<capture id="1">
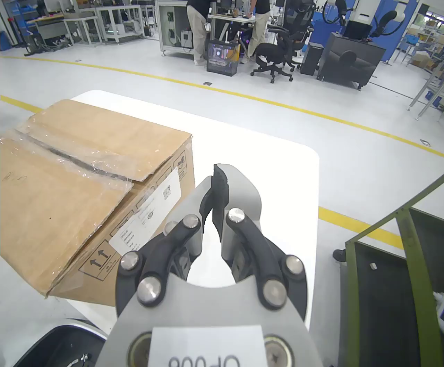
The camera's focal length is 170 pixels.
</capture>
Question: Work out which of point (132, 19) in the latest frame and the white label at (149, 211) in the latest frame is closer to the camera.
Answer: white label at (149, 211) in the latest frame

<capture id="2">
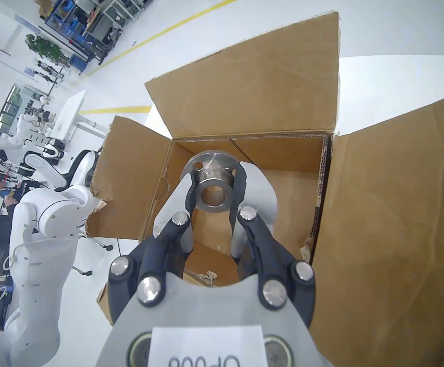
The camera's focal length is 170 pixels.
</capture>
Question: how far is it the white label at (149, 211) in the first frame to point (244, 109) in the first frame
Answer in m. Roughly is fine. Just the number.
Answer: 2.0

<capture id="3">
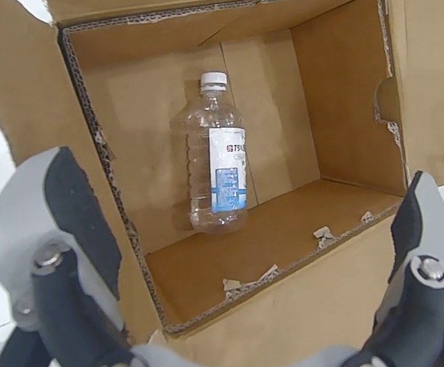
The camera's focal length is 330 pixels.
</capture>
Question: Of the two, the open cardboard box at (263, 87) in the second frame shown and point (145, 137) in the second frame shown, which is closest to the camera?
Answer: open cardboard box at (263, 87) in the second frame shown

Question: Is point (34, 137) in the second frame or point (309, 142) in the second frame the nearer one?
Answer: point (309, 142) in the second frame

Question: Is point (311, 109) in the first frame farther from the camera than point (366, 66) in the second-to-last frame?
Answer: Yes

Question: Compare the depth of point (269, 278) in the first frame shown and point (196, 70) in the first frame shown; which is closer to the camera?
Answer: point (269, 278) in the first frame shown

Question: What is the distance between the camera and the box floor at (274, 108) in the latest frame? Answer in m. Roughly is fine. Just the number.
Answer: 0.5

